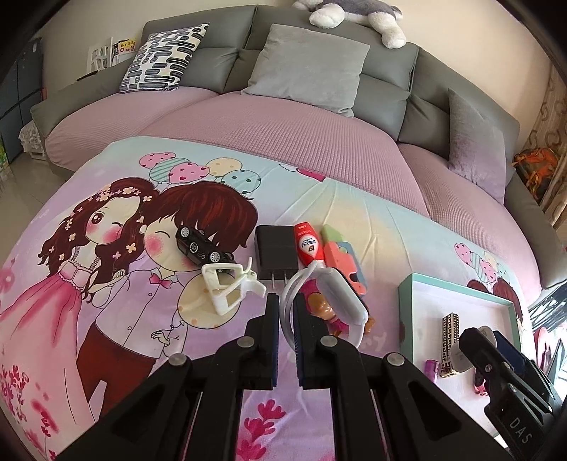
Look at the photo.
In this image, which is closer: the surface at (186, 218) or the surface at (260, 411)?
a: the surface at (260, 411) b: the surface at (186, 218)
a
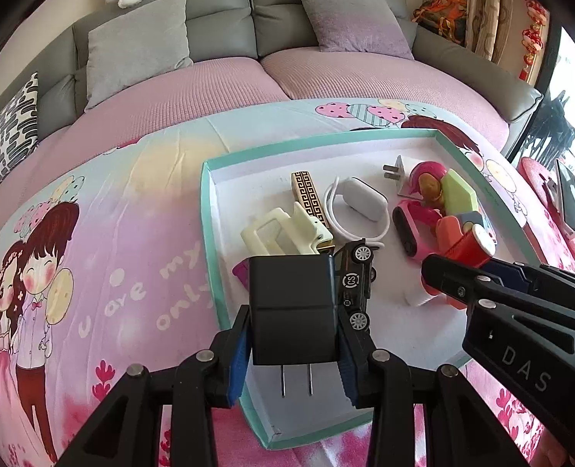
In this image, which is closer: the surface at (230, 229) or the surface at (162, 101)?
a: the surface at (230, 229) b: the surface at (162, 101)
a
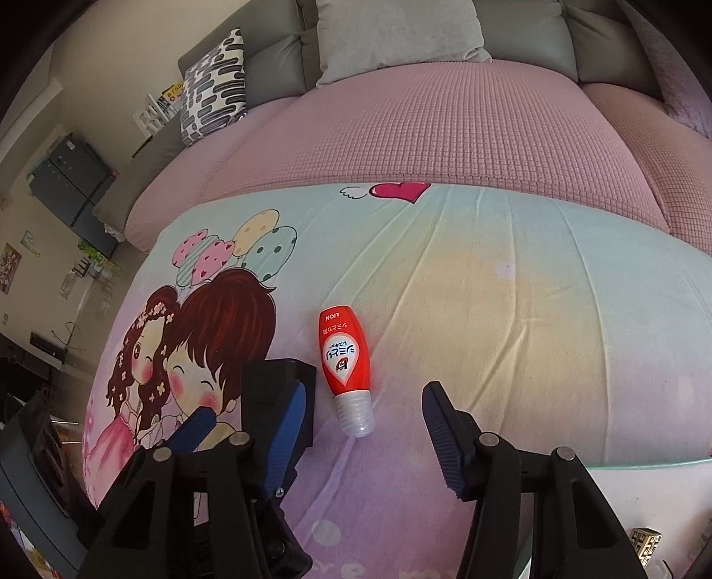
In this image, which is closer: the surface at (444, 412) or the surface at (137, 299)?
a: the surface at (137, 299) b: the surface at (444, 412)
b
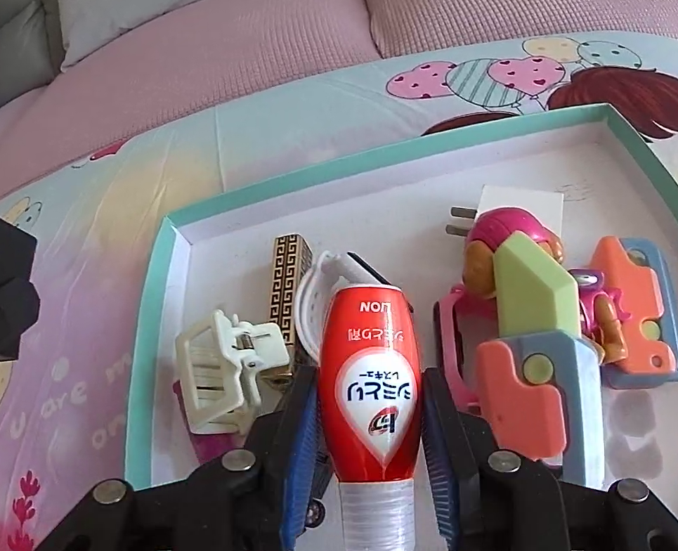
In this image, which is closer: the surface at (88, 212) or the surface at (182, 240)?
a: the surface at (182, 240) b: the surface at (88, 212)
a
